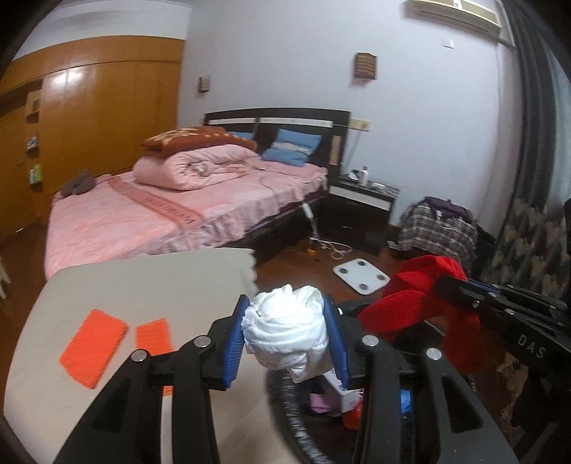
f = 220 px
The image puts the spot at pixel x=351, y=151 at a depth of 1.69 m.
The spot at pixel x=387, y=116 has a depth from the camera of 1.40 m.
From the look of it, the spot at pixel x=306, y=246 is 1.58 m from the camera.
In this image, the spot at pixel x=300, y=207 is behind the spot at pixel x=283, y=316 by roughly 1.40 m.
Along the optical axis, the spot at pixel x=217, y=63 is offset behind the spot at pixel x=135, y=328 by 1.75 m.
